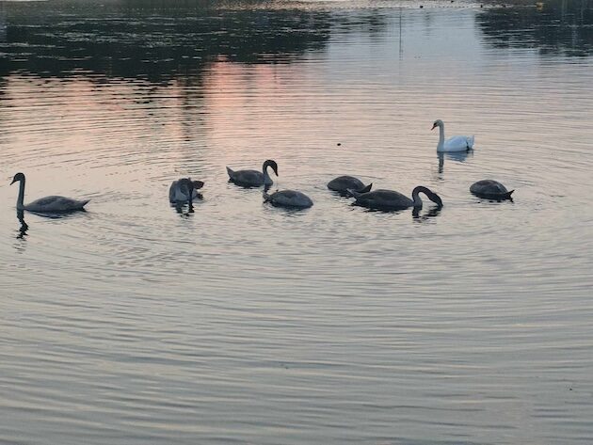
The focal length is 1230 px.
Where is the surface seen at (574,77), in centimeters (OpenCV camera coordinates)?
(1112, -579, 4916)

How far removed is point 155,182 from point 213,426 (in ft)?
48.5

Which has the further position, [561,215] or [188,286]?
[561,215]

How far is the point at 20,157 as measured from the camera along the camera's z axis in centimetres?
3091

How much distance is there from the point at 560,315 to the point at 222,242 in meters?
6.80

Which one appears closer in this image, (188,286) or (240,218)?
(188,286)

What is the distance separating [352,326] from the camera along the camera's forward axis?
16516 millimetres

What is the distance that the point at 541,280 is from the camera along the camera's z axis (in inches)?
747

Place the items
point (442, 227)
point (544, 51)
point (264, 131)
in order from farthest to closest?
1. point (544, 51)
2. point (264, 131)
3. point (442, 227)

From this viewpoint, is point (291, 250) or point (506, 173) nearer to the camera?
point (291, 250)

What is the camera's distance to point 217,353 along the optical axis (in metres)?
15.4

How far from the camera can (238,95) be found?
44.4 metres

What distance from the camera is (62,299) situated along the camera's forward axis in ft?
59.3

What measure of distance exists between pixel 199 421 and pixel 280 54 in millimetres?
48830

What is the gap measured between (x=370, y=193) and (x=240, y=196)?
3.00 metres

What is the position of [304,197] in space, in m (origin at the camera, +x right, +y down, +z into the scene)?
(0.16, -0.51, 24.45)

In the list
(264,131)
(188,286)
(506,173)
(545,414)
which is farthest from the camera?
(264,131)

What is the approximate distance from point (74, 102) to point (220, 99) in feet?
16.7

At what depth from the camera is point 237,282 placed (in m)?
18.9

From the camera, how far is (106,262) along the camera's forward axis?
66.6 feet

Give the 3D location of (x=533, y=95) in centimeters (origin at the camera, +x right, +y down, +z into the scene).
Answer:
(834, -448, 4331)

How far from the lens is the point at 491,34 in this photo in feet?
235

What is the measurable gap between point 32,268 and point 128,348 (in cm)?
490
